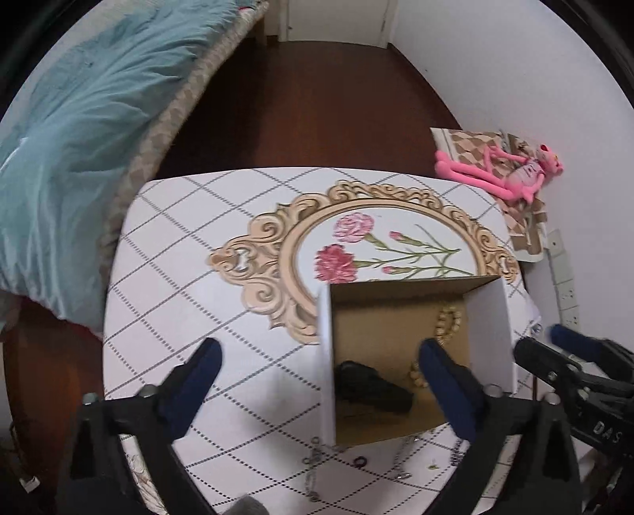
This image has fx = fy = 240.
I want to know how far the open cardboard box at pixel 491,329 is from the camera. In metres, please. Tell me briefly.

Around 0.196 metres.

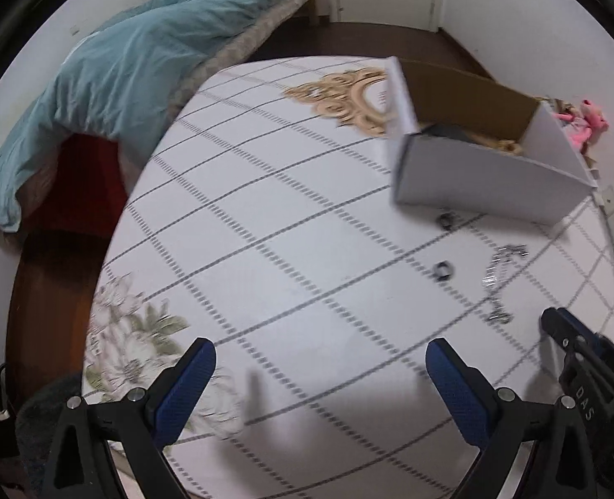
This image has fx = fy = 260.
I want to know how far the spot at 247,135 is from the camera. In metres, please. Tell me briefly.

Around 0.241 metres.

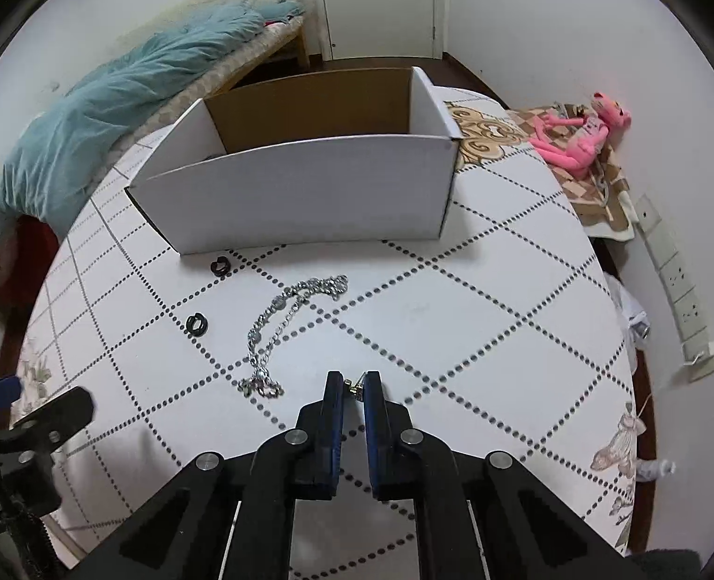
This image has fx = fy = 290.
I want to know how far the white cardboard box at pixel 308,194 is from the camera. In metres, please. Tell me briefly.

Around 0.138 metres.

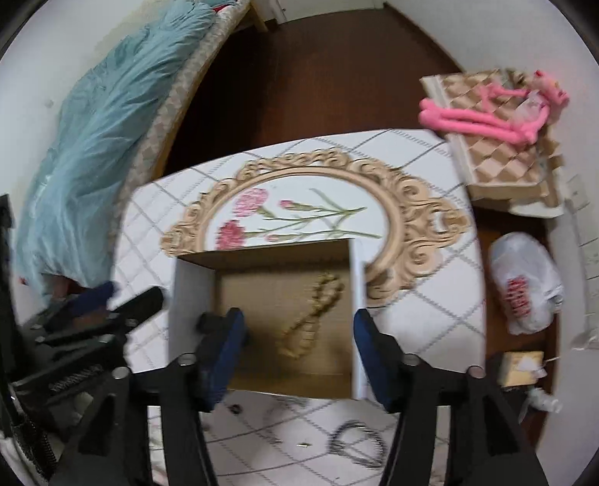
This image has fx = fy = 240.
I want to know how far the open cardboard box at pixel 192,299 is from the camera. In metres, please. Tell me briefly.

Around 0.231 metres.

